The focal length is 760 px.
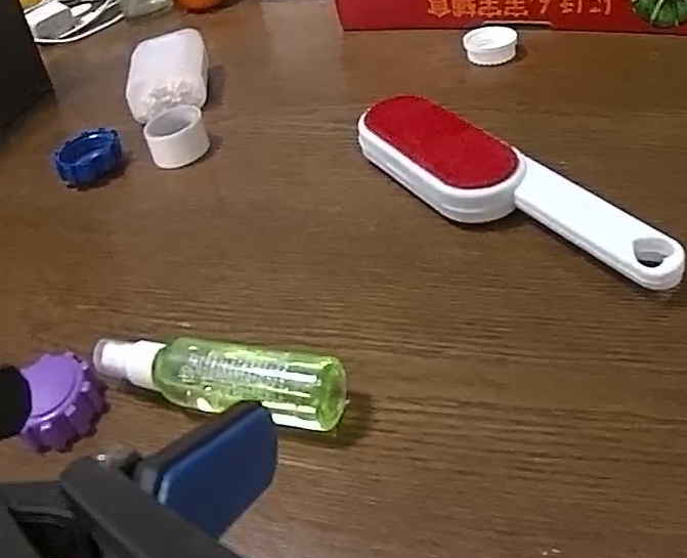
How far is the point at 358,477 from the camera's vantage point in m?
0.31

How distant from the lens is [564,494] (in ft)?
0.92

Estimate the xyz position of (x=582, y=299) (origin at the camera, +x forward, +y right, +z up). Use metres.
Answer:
(0.358, 0.115, -0.011)

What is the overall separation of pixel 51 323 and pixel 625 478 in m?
0.33

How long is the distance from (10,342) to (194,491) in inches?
14.59

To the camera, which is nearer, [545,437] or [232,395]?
[545,437]

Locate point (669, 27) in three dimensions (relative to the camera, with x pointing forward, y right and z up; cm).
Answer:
(54.4, 25.4, 20.2)

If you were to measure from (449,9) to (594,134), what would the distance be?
0.21 metres

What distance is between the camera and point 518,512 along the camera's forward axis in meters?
0.28

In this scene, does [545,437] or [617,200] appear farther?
[617,200]

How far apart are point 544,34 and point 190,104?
0.29 m

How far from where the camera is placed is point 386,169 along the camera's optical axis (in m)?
0.46

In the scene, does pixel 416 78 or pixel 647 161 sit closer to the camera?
pixel 647 161

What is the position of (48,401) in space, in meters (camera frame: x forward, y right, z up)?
(0.358, -0.150, -0.061)

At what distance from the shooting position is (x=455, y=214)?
41.1cm

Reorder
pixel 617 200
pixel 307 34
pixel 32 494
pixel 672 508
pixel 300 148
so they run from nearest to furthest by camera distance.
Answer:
pixel 32 494
pixel 672 508
pixel 617 200
pixel 300 148
pixel 307 34

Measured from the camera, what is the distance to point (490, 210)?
403 millimetres

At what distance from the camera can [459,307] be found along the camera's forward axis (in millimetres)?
372

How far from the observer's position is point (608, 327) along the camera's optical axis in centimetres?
34.0

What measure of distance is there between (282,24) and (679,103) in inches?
15.60

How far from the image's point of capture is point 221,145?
21.55 inches

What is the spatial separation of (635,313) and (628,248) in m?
0.03

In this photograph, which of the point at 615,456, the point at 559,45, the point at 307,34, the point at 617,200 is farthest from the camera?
the point at 307,34
